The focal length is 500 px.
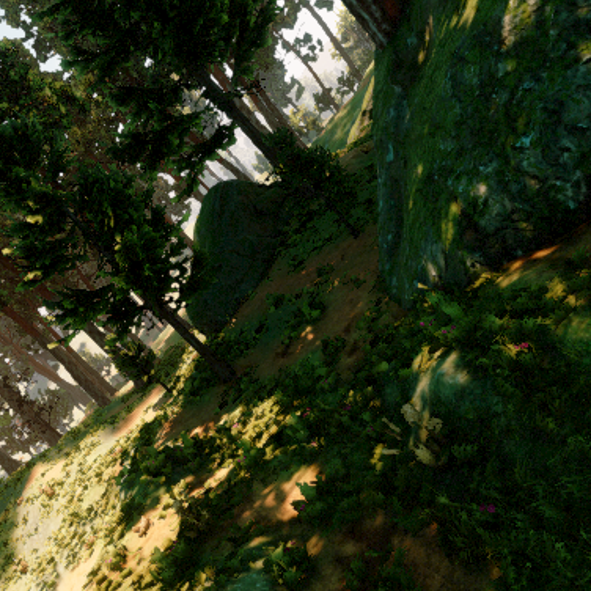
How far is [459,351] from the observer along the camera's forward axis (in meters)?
5.95

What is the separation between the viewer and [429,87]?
9.46m

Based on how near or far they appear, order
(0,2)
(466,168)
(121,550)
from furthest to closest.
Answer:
(0,2)
(121,550)
(466,168)

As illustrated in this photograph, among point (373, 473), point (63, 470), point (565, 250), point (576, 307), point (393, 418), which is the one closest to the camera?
point (576, 307)

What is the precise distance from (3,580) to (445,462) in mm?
22568

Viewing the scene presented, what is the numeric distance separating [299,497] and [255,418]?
332cm

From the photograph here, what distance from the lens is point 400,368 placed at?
7.18 meters

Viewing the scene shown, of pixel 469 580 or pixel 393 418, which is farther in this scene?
pixel 393 418

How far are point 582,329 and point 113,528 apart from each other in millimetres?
9756

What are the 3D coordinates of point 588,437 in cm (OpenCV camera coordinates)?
(219, 110, 413)

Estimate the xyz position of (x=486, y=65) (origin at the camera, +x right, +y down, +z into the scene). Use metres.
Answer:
(2.53, -3.11, 7.41)

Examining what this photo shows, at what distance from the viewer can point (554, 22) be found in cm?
655

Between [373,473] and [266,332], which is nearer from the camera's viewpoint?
[373,473]

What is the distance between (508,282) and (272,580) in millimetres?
4543

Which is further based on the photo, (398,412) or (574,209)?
(398,412)

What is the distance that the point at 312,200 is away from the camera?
43.9 feet

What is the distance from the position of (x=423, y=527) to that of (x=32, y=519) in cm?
2132

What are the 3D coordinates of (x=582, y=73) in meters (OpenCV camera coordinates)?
(3.13, -2.45, 6.21)

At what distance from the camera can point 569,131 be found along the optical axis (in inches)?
246

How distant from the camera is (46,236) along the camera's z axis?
480 inches

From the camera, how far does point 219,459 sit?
10.4m

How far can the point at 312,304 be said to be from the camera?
1282 centimetres

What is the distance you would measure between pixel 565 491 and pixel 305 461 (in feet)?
15.5
